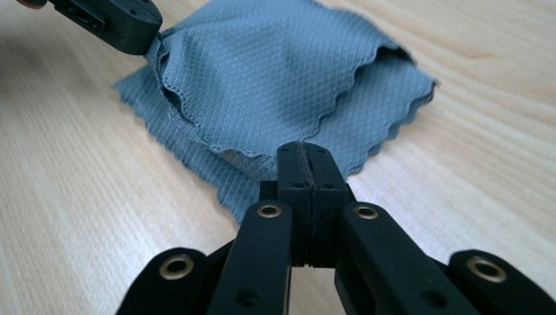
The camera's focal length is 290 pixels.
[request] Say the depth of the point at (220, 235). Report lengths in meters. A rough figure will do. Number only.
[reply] 0.12
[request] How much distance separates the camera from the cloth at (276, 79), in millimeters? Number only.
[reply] 126
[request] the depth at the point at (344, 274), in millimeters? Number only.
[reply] 72
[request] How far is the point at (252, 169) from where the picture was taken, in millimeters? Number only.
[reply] 105
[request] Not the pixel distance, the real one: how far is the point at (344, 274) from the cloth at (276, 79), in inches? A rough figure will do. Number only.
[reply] 3
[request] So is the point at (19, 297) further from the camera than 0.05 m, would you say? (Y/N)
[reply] Y.
